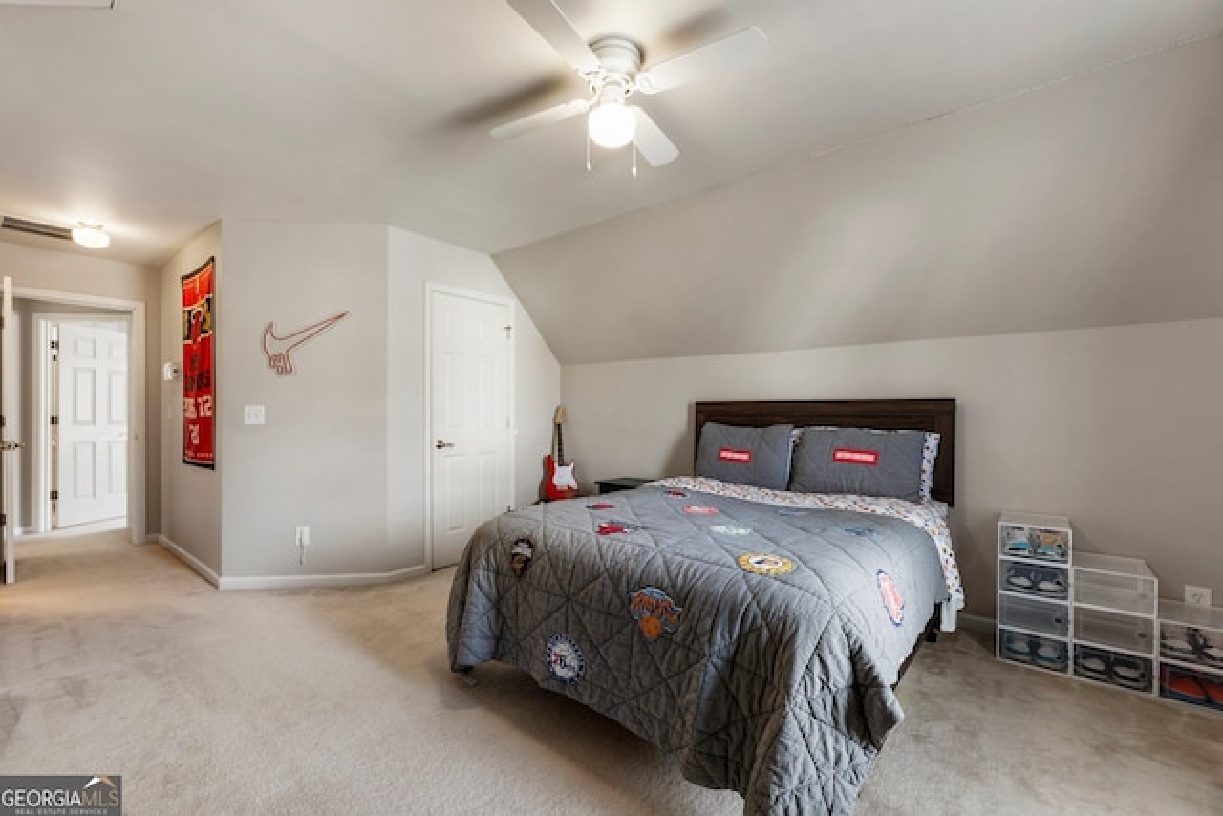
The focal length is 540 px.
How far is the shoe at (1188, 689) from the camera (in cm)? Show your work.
Edges: (1163, 684), (1206, 693)
Physical span across the line of sight ≈ 17.8 cm
Span in pixels = √((1206 − 1163)² + (693 − 684)²) = 44 px
Distance = focal length × physical span / span in pixels = 540 × 17.8 / 44 = 218.5 cm
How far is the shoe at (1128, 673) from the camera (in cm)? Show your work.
Edges: (1111, 673), (1151, 673)
Physical span across the line of sight ≈ 16.9 cm
Span in pixels = 1151 − 1111 = 40 px
Distance = focal length × physical span / span in pixels = 540 × 16.9 / 40 = 228.2 cm
